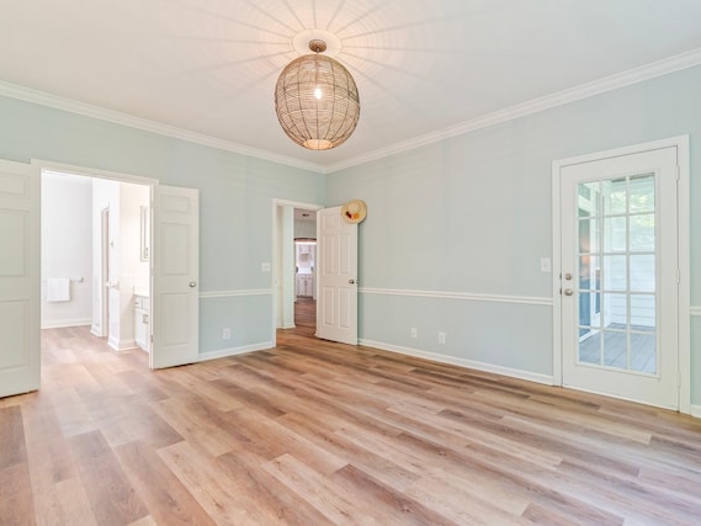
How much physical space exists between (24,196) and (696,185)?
5.58 metres

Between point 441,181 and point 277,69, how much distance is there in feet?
7.21

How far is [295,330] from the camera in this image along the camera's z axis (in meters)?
6.51

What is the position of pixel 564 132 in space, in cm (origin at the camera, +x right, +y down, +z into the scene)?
(201, -122, 329)

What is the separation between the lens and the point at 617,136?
299 cm

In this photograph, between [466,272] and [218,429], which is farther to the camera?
[466,272]

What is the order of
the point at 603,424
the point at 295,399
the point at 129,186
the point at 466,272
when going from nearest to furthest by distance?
the point at 603,424, the point at 295,399, the point at 466,272, the point at 129,186

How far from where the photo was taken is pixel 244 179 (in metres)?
4.88

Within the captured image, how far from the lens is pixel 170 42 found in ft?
8.63

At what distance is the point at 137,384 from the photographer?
3.57 metres

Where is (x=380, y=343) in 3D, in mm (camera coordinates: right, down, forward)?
(417, 1109, 4978)

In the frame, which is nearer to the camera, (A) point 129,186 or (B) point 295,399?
(B) point 295,399

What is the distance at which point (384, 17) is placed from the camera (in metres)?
2.31

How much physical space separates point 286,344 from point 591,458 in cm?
403

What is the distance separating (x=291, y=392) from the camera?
10.9 ft

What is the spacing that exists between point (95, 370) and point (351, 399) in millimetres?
2970

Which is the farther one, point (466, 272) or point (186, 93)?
point (466, 272)

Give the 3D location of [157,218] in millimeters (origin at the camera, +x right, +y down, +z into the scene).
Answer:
(-2138, -491, 4107)

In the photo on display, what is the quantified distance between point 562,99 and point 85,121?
4.62 m

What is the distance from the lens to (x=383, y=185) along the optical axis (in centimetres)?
491

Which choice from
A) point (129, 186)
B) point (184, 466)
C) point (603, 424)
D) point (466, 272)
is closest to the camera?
point (184, 466)

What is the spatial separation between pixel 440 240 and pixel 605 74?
2.15 m

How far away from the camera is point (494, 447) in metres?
2.25
